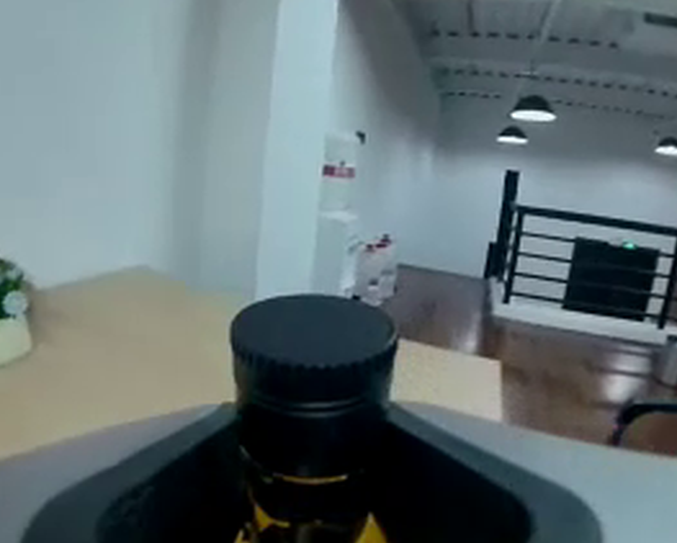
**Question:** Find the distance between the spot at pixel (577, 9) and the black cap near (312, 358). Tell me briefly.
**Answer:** Approximately 4.29m.

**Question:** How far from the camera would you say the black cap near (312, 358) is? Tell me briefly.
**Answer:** I'd say 0.08m.

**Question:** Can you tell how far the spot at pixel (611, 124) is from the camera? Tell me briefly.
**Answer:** The depth is 4.18m.

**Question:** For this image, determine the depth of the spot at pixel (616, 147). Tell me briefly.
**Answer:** Close to 4.23m.

